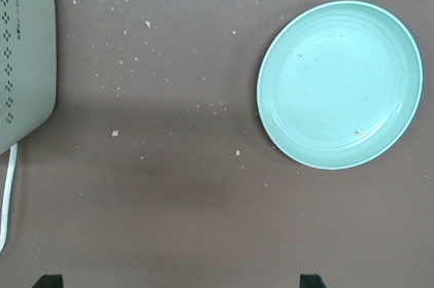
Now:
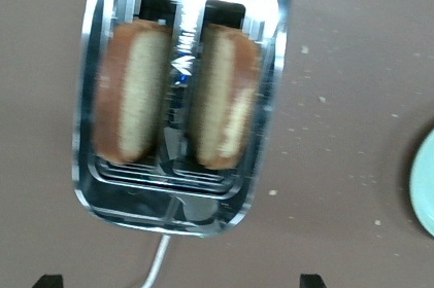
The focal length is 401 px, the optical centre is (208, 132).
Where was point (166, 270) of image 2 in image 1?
[20, 228]
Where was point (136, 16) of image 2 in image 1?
out of view
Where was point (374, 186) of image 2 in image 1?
[226, 114]
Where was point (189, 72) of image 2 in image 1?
out of view
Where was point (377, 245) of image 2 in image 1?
[242, 177]
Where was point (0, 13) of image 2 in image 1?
out of view
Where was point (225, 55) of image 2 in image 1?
out of view
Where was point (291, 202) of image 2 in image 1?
[137, 141]
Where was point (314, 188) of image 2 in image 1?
[160, 123]
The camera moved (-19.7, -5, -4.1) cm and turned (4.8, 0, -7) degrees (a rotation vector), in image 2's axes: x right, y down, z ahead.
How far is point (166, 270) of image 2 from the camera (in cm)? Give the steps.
In image 1: (20, 228)
Lens distortion: small
Corrected for the turn = (20, 228) rotated by (-4.8, 0, 7) degrees = (3, 240)
Shift in x = 3 − 166 = -163 px
Pixels from centre = 3 − 208 = -205 px
Depth = (focal length × move right − pixels from centre × move ahead) / shift = (401 × (-19.7) − (-205) × (-4.1)) / (-163) = (-7899.7 − 840.5) / (-163) = -8740.2 / (-163) = 53.6 cm
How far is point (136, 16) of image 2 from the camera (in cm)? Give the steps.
In image 1: out of view, so can't triangulate
Depth ≈ 29.9 cm
